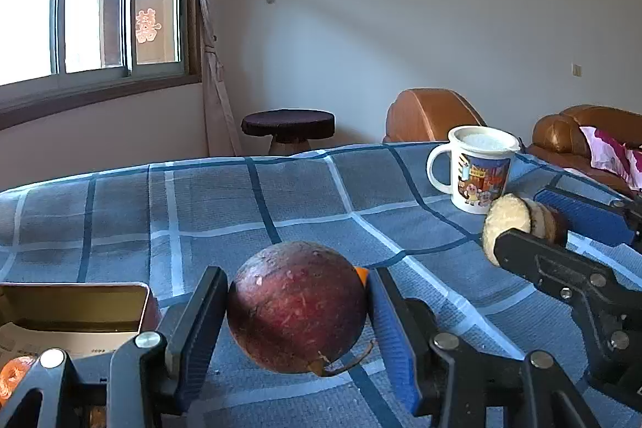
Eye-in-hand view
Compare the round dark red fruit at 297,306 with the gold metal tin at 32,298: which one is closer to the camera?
the round dark red fruit

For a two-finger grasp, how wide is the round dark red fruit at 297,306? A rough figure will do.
47 mm

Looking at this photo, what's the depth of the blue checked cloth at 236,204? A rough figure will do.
388 mm

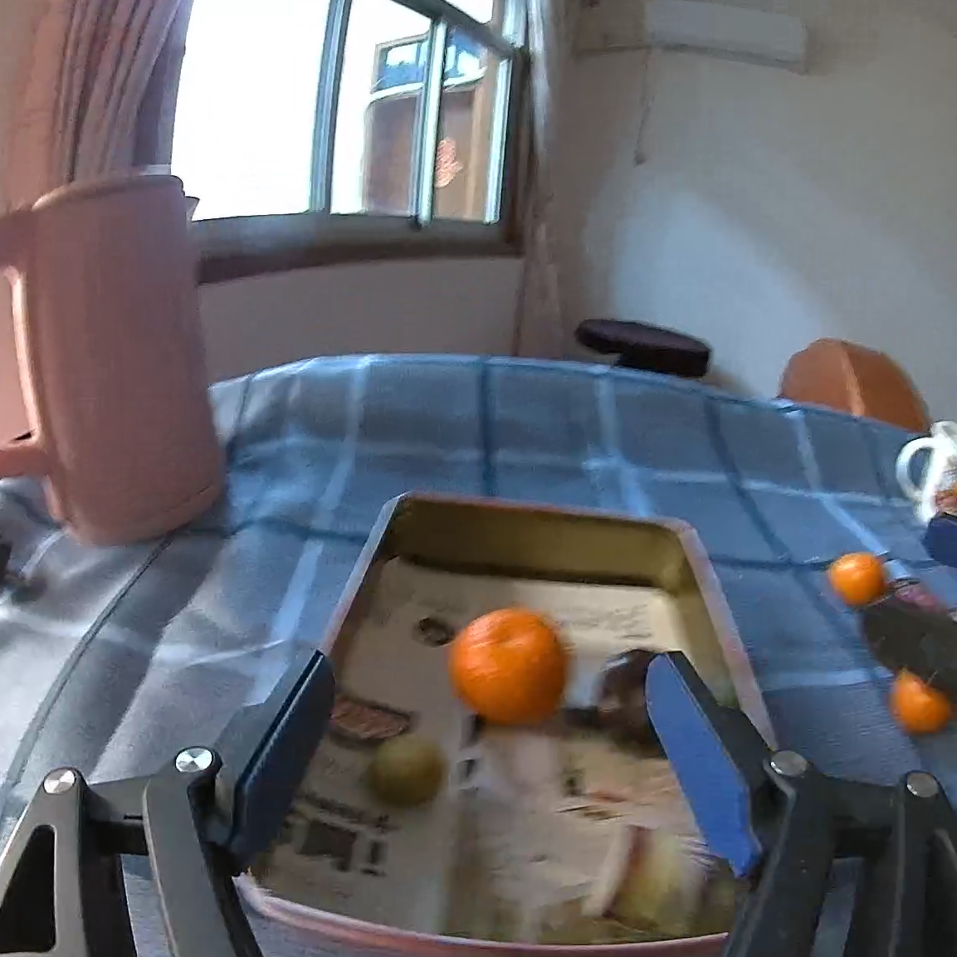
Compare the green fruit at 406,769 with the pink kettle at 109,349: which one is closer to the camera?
the green fruit

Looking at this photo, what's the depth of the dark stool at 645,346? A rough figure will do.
1967 mm

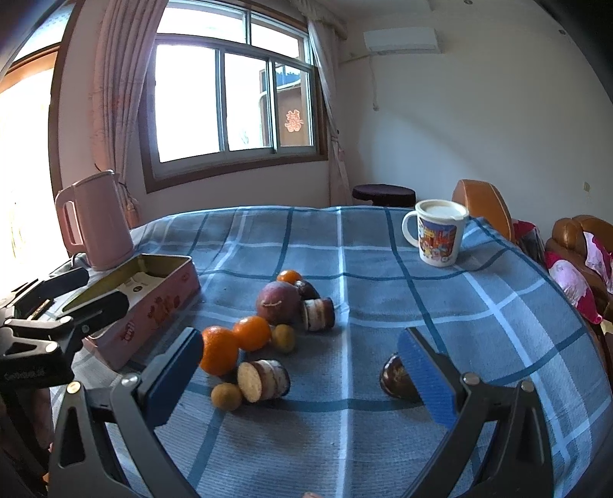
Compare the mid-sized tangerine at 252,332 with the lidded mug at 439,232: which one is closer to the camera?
the mid-sized tangerine

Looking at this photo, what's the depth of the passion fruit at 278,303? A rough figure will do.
232 mm

